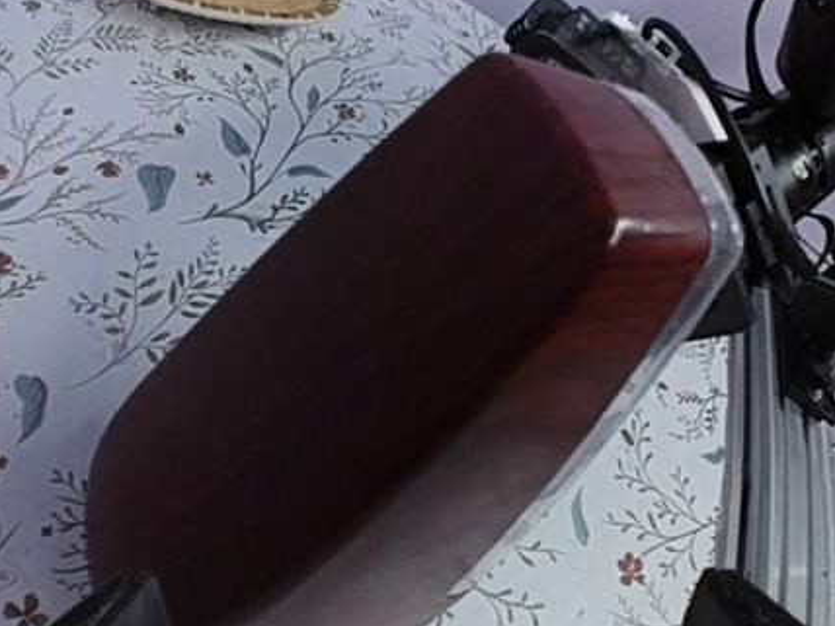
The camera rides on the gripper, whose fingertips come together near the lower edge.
Fingertips to the metronome located at column 393, row 385: how far?
Answer: 3.7 cm
